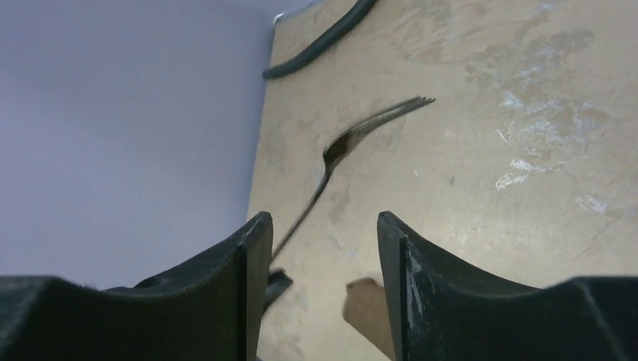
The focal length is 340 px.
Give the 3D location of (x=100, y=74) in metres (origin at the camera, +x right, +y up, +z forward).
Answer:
(-0.393, 0.191, 0.617)

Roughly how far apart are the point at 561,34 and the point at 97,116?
0.705 metres

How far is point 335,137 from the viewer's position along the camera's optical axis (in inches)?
22.56

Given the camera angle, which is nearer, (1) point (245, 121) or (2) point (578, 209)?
(2) point (578, 209)

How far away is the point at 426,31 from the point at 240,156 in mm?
494

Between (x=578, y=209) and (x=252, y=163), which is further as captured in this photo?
(x=252, y=163)

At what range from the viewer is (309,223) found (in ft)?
1.952

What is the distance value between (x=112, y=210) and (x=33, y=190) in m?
0.119

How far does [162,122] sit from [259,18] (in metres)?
0.344

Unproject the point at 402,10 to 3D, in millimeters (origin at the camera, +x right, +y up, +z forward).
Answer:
(123, 252, 498)

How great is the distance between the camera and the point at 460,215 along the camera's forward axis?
0.391m

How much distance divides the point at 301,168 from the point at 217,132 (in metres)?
0.245

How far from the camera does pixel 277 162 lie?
2.279ft

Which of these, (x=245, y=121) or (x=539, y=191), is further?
(x=245, y=121)

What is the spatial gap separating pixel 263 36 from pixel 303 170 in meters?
0.396

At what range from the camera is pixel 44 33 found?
0.566 m

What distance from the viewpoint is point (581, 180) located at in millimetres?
307

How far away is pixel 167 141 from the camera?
0.695 metres

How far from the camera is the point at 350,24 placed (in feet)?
1.855

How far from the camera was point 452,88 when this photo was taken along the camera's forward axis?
1.380 feet

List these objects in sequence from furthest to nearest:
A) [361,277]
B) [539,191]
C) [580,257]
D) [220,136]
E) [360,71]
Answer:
[220,136]
[360,71]
[361,277]
[539,191]
[580,257]

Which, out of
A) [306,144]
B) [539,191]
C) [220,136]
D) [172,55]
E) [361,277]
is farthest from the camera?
[220,136]

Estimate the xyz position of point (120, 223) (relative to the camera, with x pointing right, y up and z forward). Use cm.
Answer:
(-37.7, -8.2, 64.9)
